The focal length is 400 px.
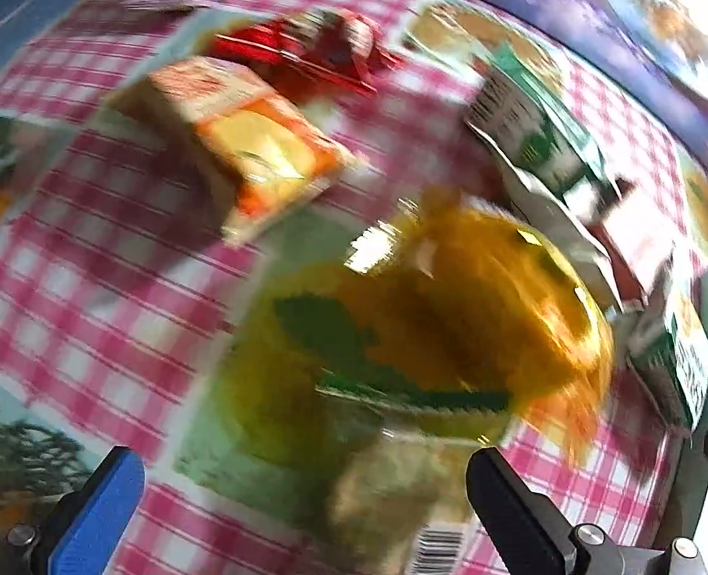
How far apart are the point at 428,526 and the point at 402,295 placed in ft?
0.28

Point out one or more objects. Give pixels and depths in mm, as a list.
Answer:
- blurred orange packet [492, 308]: 126 mm

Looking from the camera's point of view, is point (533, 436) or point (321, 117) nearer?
point (533, 436)

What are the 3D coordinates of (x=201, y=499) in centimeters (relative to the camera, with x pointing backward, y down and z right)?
(-11.8, 7.4, -5.3)

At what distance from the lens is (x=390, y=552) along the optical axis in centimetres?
10.5

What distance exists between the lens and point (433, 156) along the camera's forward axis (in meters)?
0.18

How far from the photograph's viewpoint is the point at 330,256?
0.16 meters

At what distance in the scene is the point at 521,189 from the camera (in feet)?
0.44

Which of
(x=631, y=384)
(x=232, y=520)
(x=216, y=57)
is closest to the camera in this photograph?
(x=232, y=520)

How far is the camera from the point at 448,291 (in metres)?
0.13

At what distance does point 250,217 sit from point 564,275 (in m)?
0.11

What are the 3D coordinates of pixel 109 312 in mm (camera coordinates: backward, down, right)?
(-134, 8, -95)

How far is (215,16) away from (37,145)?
0.14m

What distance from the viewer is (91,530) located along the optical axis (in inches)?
2.40

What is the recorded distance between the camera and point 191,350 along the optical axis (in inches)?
5.33

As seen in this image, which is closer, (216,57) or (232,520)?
(232,520)

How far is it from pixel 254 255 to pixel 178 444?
7.8 cm

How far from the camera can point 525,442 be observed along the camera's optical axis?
0.15 meters
